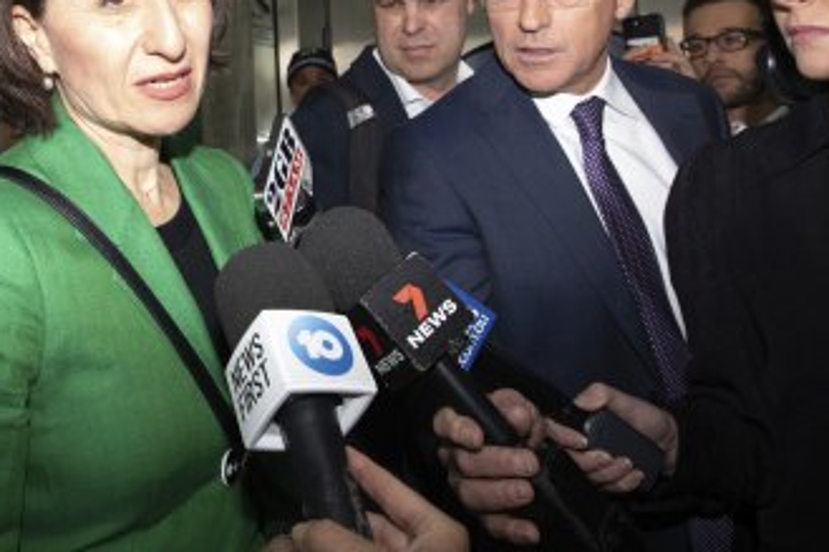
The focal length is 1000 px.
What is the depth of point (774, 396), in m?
0.765
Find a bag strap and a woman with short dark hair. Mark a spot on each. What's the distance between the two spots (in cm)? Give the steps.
Bag strap: at (144, 298), depth ≈ 68.5 cm
Woman with short dark hair: at (54, 349), depth ≈ 62.6 cm
Gap across the image ≈ 4.7 cm
Depth gap = 68.5 - 62.6 = 5.9 cm
Distance = √(gap across the image² + depth gap²) = √(4.7² + 5.9²) = 7.5 cm
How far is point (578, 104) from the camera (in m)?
1.074
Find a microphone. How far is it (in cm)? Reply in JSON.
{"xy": [429, 354], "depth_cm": 63.4}
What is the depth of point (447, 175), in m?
1.010
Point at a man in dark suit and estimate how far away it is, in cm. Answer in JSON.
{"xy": [558, 238], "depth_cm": 96.3}
